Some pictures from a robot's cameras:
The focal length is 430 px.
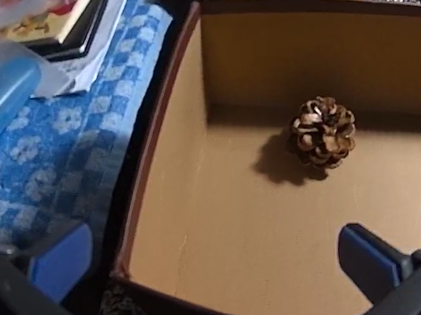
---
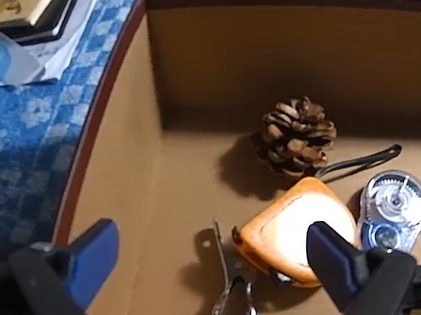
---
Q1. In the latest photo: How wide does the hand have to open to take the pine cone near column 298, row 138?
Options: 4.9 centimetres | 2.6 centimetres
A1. 4.9 centimetres

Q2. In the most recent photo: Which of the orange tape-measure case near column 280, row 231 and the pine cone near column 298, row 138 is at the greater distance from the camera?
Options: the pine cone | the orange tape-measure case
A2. the pine cone

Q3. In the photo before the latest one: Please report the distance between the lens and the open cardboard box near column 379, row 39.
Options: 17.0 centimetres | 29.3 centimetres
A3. 29.3 centimetres

